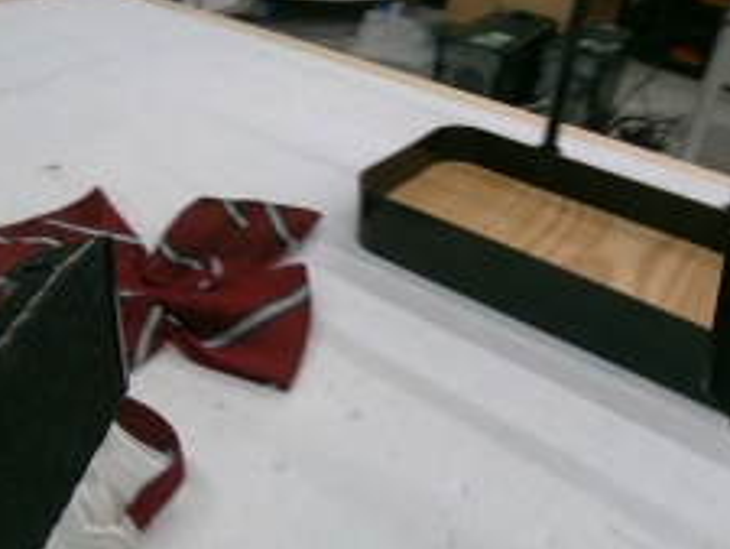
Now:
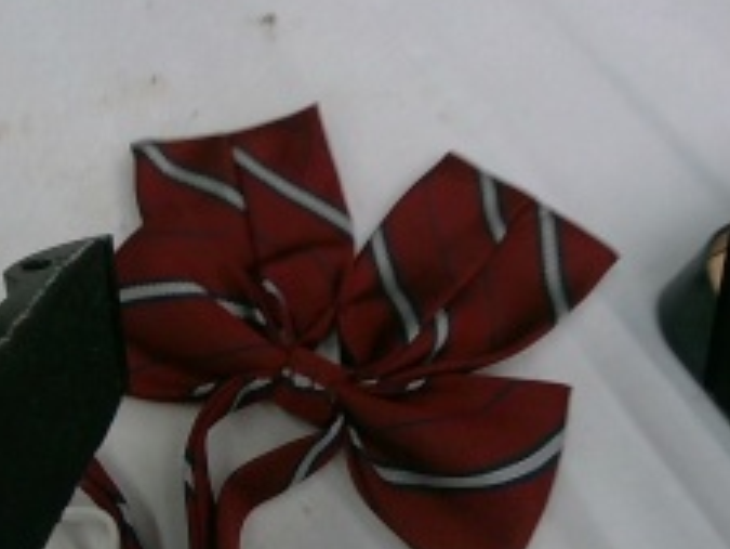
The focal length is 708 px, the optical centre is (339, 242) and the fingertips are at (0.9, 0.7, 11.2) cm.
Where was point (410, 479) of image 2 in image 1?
[219, 340]
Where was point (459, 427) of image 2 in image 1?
[237, 293]
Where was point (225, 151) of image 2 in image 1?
[41, 221]
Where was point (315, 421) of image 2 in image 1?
[144, 322]
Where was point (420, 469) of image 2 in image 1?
[221, 325]
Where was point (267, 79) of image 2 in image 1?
[61, 193]
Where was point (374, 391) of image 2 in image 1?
[176, 289]
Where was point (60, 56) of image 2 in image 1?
out of view
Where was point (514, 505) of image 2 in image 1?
[288, 324]
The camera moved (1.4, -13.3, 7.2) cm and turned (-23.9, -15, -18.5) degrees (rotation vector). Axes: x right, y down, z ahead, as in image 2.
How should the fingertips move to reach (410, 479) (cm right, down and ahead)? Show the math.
Same point in image 1: (219, 340)
Lens distortion: small
Without the rotation = (219, 340) rotated by (23.9, 15, 18.5) degrees = (428, 29)
Shift in y = 29 − 479 = -450 px
Pixels from centre = 29 − 242 = -213 px
Depth = (focal length × move down − pixels from centre × move ahead) ÷ shift = (708 × (-13.3) − (-213) × 7.2) ÷ (-450) = (-9416.4 − (-1533.6)) ÷ (-450) = -7882.8 ÷ (-450) = 17.5 cm
Right of the camera = (x − centre x) × depth ÷ focal length = (410 − 339) × 17.5 ÷ 708 = 1.8 cm
Down from the camera = (y − centre y) × depth ÷ focal length = (479 − 242) × 17.5 ÷ 708 = 5.9 cm
Offset = (right, down, depth) − fingertips = (1.8, 5.9, 17.5) − (0.9, 0.7, 11.2) = (0.9, 5.2, 6.3) cm
Is that point where the fingertips would close? no
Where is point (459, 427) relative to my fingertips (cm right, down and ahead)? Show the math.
Same point in image 1: (237, 293)
Lens distortion: small
Without the rotation = (237, 293) rotated by (23.9, 15, 18.5) degrees = (461, -15)
Shift in y = -15 − 427 = -442 px
Pixels from centre = -15 − 242 = -257 px
Depth = (focal length × move down − pixels from centre × move ahead) ÷ shift = (708 × (-13.3) − (-257) × 7.2) ÷ (-442) = (-9416.4 − (-1850.4)) ÷ (-442) = -7566 ÷ (-442) = 17.1 cm
Right of the camera = (x − centre x) × depth ÷ focal length = (459 − 339) × 17.1 ÷ 708 = 2.9 cm
Down from the camera = (y − centre y) × depth ÷ focal length = (427 − 242) × 17.1 ÷ 708 = 4.5 cm
Offset = (right, down, depth) − fingertips = (2.9, 4.5, 17.1) − (0.9, 0.7, 11.2) = (2.0, 3.8, 5.9) cm
Is that point where the fingertips would close? no
